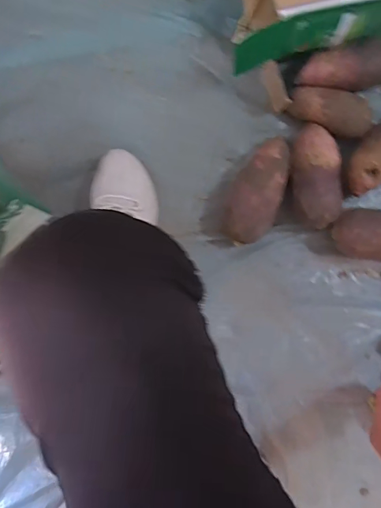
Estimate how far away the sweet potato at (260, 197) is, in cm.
63.2
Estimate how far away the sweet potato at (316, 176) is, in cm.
63.9
